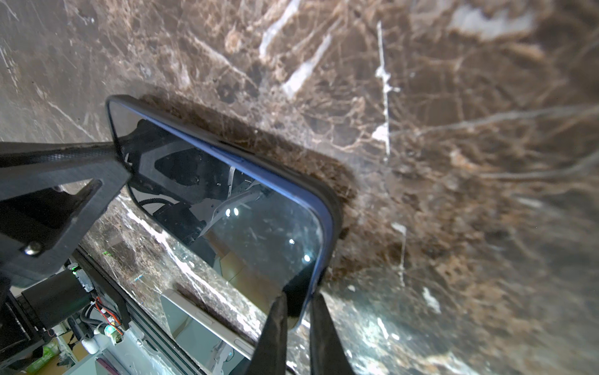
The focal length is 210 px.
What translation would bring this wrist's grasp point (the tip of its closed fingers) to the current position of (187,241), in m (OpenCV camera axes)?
(-0.069, -0.018, 0.036)

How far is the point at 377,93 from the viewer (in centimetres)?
6.4

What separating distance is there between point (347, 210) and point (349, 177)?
1.3cm

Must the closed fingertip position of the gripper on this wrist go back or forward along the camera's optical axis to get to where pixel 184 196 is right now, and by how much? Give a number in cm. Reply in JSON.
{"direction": "forward", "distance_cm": 2.0}

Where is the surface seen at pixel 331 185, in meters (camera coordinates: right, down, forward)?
(0.013, 0.000, 0.081)

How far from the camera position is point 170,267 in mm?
185

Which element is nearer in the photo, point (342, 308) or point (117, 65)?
point (342, 308)

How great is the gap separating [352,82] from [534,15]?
0.040m

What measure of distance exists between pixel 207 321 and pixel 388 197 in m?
0.170

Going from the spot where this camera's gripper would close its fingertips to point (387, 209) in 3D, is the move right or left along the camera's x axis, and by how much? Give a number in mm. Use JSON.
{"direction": "right", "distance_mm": 32}

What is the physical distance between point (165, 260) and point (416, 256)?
198mm

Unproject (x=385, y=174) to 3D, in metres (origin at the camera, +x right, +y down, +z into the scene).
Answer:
(0.029, -0.003, 0.071)

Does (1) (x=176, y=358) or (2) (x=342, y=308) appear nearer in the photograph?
(2) (x=342, y=308)

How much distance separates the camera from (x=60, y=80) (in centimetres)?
16.9

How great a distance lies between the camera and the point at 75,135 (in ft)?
0.632

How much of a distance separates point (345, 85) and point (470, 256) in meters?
0.064

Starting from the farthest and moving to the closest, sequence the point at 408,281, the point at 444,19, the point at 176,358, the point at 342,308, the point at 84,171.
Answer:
the point at 176,358 → the point at 84,171 → the point at 342,308 → the point at 408,281 → the point at 444,19

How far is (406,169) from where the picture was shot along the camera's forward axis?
2.63 inches

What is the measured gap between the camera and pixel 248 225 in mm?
95

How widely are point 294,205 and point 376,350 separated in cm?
7.8

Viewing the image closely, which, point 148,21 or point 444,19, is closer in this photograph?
point 444,19

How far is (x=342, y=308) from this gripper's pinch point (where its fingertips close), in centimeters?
2.3

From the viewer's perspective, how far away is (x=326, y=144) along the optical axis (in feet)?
0.253

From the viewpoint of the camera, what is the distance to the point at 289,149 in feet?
0.280

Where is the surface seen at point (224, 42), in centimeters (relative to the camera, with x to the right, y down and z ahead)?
(-3.0, -5.4, 8.4)

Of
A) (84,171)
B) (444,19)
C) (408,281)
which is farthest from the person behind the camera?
(84,171)

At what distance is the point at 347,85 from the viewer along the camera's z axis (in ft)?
0.221
